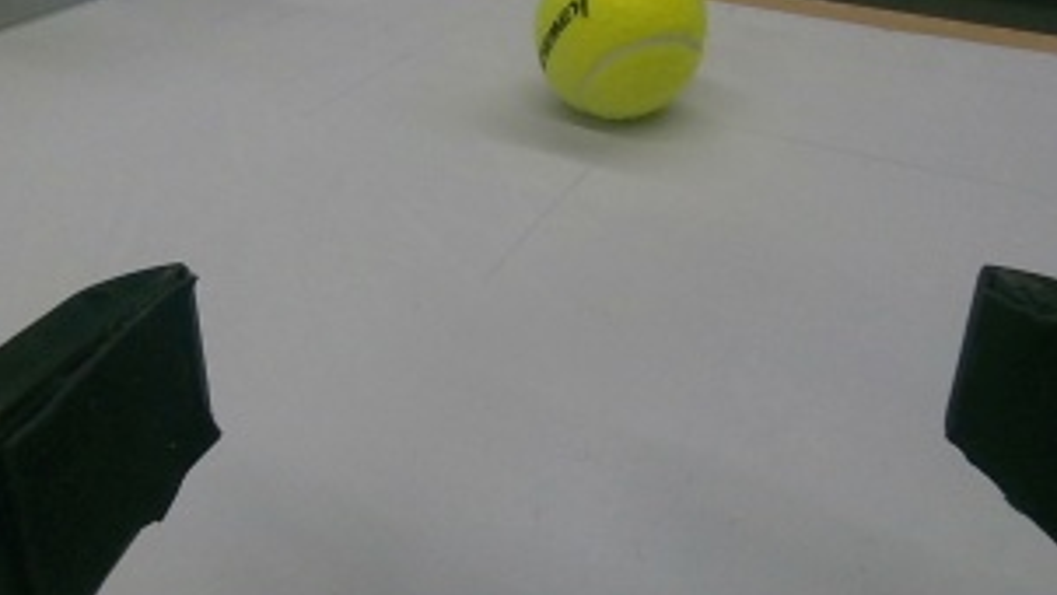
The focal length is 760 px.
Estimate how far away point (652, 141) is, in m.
0.29
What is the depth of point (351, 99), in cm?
32.1
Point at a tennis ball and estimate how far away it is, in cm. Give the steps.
Position in the image: (621, 15)
Endpoints: (537, 29), (705, 29)
Size in pixels = 705 - 537 = 168 px
Real size ≈ 6.1 cm
Distance from the camera = focal length × real size / size in pixels = 760 × 6.1 / 168 = 27.6 cm
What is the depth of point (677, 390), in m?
0.19
